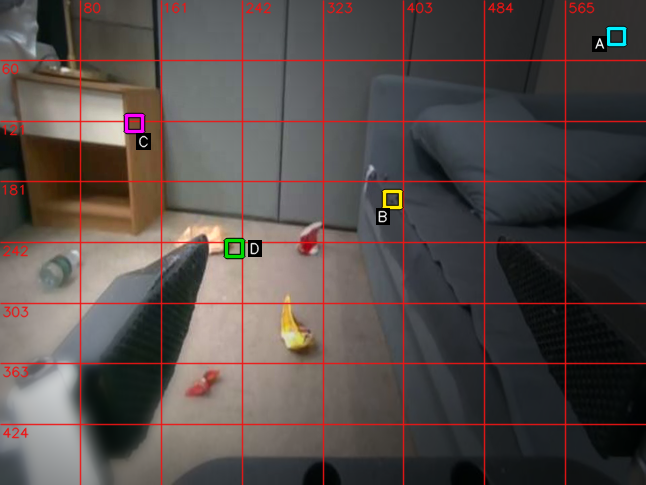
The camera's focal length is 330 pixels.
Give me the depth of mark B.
0.89 meters
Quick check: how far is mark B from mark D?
0.72 meters
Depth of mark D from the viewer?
1.35 meters
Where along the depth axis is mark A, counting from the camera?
1.10 meters
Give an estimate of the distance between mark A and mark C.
1.74 meters
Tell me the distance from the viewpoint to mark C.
1.28 meters
